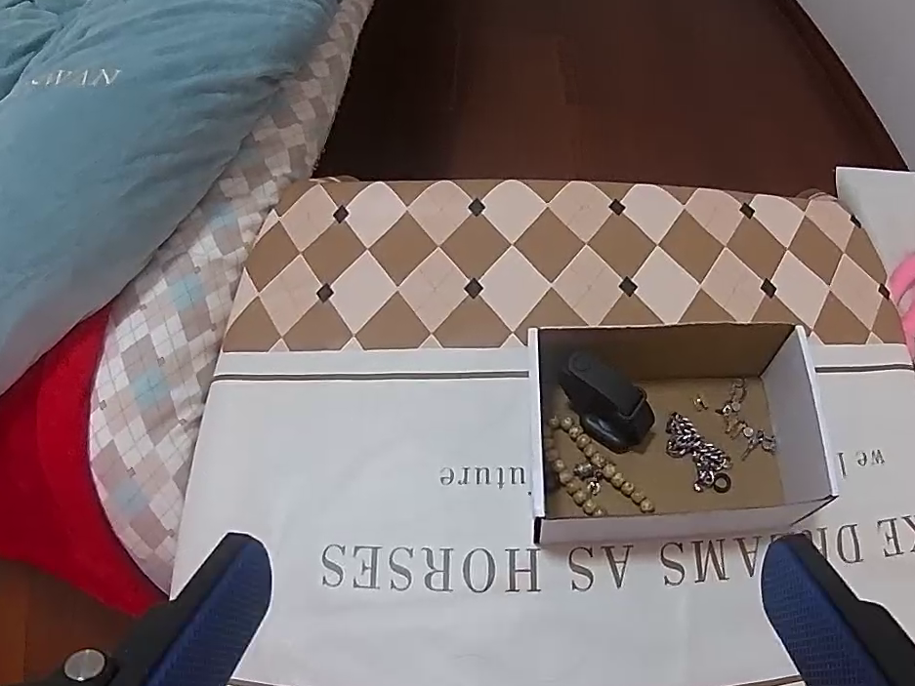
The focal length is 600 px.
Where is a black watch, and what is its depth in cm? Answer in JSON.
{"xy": [605, 404], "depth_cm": 37.3}
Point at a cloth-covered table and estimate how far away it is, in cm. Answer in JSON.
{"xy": [409, 638], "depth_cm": 34.5}
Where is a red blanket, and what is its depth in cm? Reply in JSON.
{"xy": [20, 479], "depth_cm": 35.8}
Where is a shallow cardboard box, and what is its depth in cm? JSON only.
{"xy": [812, 414], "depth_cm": 34.2}
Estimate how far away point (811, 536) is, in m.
0.368
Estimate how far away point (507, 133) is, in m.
1.209
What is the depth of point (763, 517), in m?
0.331
